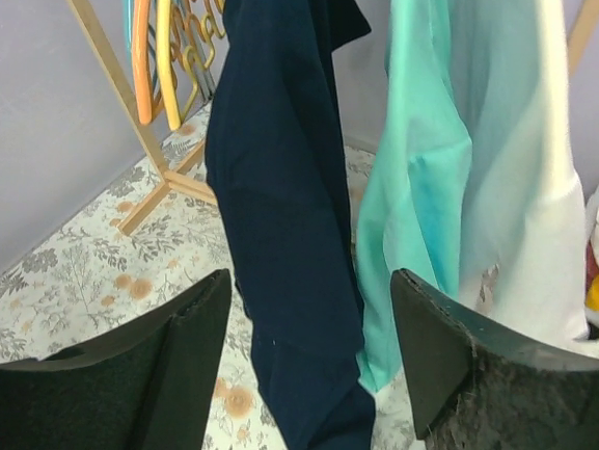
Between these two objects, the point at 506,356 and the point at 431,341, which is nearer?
the point at 506,356

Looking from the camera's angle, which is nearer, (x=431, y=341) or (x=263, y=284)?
(x=431, y=341)

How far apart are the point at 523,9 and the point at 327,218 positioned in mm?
171

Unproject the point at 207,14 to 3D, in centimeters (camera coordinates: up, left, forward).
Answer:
(19.7, 8.6, 37.9)

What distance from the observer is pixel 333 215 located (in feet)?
0.98

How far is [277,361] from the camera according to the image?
51.6 cm

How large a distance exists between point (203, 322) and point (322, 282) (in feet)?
0.71

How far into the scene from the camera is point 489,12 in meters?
0.27

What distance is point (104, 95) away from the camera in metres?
0.83

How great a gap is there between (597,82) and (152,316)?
661 millimetres

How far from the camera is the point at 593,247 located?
1.725 feet

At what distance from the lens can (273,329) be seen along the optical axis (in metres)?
0.39

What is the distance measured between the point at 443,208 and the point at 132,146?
843 millimetres

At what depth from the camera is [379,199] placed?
0.25 metres

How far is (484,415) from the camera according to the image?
0.229 ft

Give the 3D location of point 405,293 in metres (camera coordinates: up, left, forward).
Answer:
(-0.022, -0.034, 0.129)

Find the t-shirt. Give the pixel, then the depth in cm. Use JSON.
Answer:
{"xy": [284, 178], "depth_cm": 26.6}
